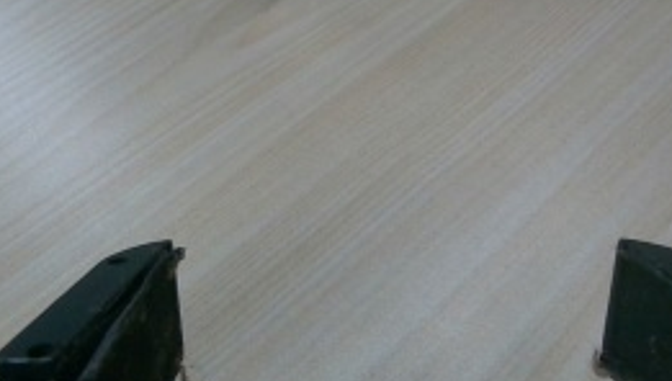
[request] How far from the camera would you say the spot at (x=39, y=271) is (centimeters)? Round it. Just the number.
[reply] 17
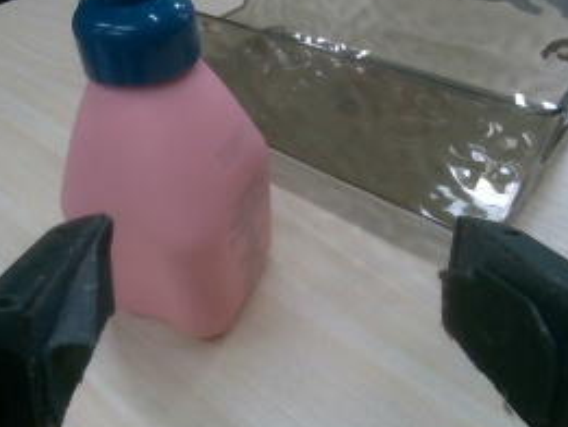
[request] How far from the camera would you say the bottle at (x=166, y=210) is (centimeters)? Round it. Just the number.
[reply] 15
